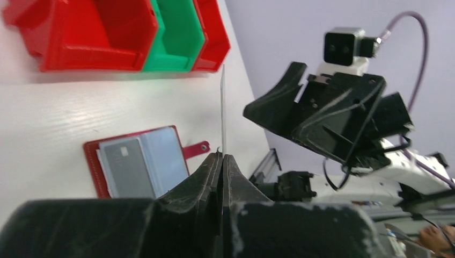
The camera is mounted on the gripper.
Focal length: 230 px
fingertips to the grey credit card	18 centimetres.
